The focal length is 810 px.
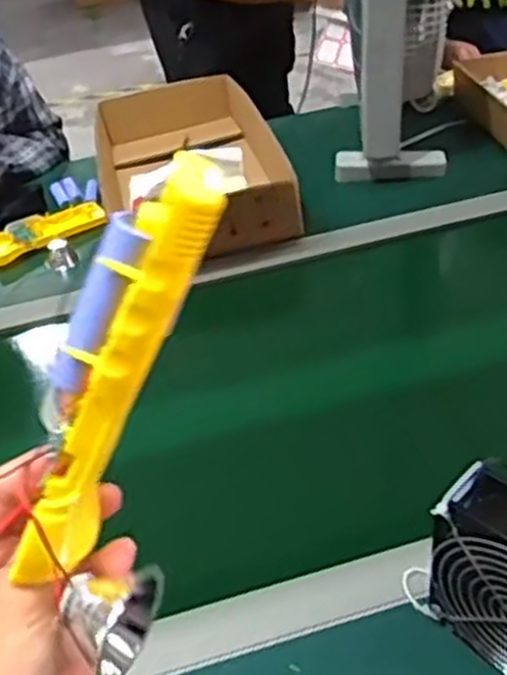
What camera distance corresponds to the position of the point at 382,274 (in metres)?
1.165

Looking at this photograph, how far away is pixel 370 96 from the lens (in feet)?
3.296

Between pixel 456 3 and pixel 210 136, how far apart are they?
693 millimetres

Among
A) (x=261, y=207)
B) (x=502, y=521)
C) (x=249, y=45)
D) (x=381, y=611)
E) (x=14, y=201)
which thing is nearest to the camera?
(x=502, y=521)

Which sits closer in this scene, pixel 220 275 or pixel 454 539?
pixel 454 539

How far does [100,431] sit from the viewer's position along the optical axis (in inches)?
11.20

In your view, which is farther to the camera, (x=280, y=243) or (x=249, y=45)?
(x=249, y=45)

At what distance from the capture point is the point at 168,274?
0.255m

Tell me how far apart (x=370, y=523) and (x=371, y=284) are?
0.443 metres

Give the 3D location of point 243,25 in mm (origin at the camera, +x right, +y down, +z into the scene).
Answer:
(-21, -674, 1688)

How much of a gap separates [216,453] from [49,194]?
1.641ft

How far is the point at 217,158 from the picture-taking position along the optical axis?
935 millimetres

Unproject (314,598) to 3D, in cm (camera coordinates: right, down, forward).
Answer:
(4.3, 18.2, 60.2)

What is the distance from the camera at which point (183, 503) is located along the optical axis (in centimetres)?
87.1

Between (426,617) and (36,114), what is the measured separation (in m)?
0.939

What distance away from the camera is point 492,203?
970 mm

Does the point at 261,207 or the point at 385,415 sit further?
the point at 261,207

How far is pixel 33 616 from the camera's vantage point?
1.015ft

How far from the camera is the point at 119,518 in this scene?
87.2 centimetres

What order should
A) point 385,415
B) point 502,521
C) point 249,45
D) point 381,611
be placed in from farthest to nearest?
point 249,45 > point 385,415 > point 381,611 > point 502,521

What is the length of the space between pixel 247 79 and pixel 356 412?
1134 mm

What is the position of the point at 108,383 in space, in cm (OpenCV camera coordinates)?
(-4.8, 1.4, 27.4)

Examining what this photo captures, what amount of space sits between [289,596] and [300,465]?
0.778 feet
